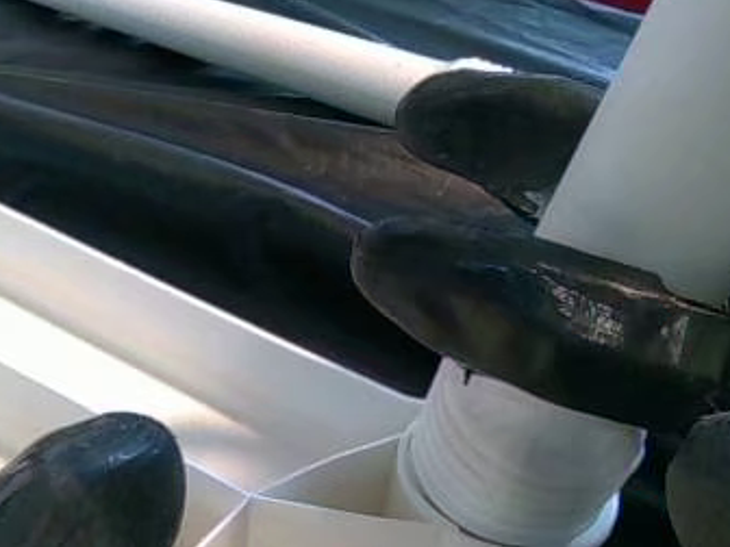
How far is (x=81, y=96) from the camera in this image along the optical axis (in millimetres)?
393

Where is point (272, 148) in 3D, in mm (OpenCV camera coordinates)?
(-39, -53, 387)

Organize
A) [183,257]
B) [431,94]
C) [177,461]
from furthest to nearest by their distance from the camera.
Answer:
[183,257], [431,94], [177,461]

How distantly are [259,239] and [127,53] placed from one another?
209 millimetres

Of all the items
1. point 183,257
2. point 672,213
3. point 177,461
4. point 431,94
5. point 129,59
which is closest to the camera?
point 177,461

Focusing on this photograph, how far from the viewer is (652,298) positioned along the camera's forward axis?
0.485 ft

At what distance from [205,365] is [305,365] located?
0.110ft

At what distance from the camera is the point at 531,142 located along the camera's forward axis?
0.669 feet

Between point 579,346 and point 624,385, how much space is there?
11mm

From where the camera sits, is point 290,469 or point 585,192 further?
point 290,469

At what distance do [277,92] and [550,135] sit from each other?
0.914 feet

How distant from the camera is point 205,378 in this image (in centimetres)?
25.1

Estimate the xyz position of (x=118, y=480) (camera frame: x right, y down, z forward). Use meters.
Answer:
(-0.023, 0.020, 0.082)

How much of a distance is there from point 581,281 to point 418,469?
7.3 centimetres

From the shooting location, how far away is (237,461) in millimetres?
234

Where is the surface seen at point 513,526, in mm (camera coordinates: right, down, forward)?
(33, 56, 190)

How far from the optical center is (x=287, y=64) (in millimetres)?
445

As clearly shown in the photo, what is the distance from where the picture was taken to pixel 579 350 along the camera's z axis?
146 millimetres

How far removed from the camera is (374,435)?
22.8 centimetres

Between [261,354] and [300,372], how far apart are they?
0.50 inches

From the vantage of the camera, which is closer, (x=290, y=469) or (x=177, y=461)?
(x=177, y=461)

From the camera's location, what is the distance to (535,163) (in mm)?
206

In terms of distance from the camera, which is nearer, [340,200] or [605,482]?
[605,482]
